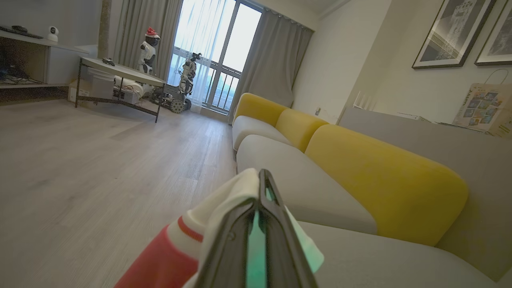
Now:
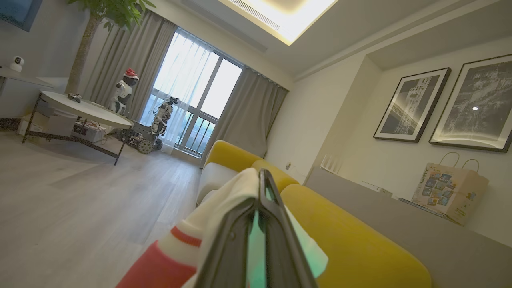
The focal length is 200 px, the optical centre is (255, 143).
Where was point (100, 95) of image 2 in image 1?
[127, 60]
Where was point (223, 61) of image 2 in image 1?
[240, 6]
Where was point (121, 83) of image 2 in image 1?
[144, 44]
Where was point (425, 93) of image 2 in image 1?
[473, 9]
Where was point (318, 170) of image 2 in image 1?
[351, 110]
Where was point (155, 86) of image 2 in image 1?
[176, 44]
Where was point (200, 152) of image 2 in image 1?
[227, 109]
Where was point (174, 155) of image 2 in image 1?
[203, 114]
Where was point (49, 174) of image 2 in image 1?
[106, 130]
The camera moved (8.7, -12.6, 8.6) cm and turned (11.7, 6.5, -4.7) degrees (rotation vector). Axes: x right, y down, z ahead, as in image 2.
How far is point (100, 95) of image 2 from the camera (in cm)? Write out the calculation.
Match in image 1: (127, 60)
Lens distortion: small
With the camera's turn undone = (127, 60) rotated by (-11.7, -6.5, 4.7) degrees = (109, 89)
Disparity in x = 109 - 100 = 9 px, too small to triangulate
Depth ≈ 298.1 cm
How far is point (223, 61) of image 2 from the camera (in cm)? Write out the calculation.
Match in image 1: (240, 6)
Lens distortion: small
With the camera's turn undone = (240, 6) rotated by (-11.7, -6.5, 4.7) degrees = (228, 57)
Disparity in x = 228 - 223 = 5 px, too small to triangulate
Depth ≈ 382.7 cm
